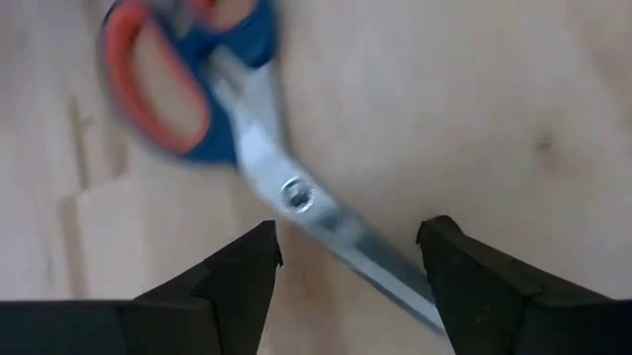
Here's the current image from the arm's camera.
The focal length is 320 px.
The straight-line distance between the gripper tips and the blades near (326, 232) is 9 millimetres.
